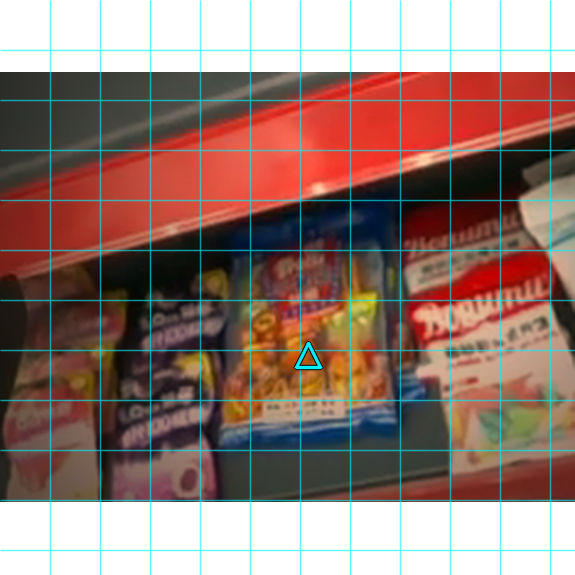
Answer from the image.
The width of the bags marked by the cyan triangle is 15cm.
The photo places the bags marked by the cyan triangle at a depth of 72cm.
